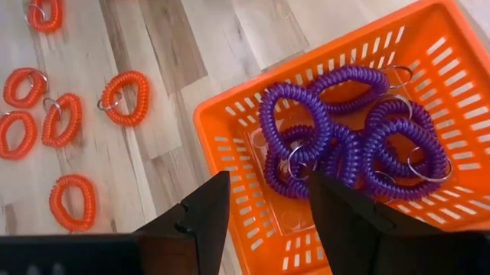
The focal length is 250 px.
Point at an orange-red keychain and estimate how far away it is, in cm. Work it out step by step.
Pixel: (130, 77)
Edges: (115, 122), (140, 72)
Apparent size = √((140 - 115)² + (122 - 72)²) = 56 px
True size ≈ 5.3 cm
Distance from the camera = focal length · true size / apparent size = 250 · 5.3 / 56 = 23.7 cm
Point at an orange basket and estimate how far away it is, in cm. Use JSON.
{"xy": [423, 38], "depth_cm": 14.5}
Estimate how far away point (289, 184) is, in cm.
17.2
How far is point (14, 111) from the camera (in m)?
0.267
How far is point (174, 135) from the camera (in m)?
0.224
